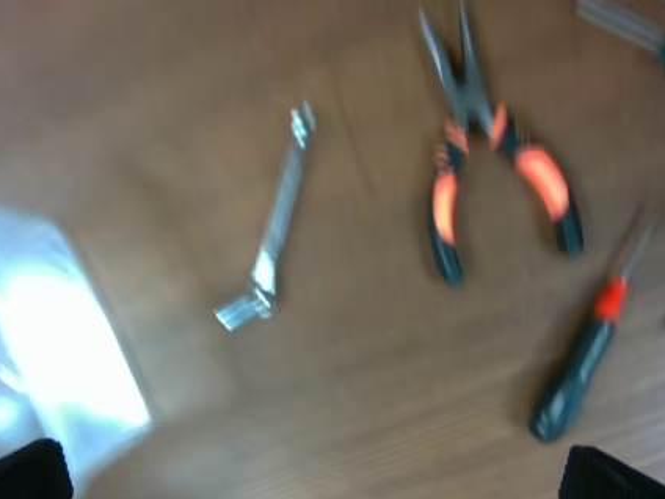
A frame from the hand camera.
<question>If you read the photo like a line of Hebrew text, does the black-and-orange handle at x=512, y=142 come before or after the middle?</question>
<answer>Before.</answer>
<question>Hit the black-and-orange handle sideways toward the nearest side edge of the frame. Which way is that, left or right?</question>
<answer>Right.</answer>
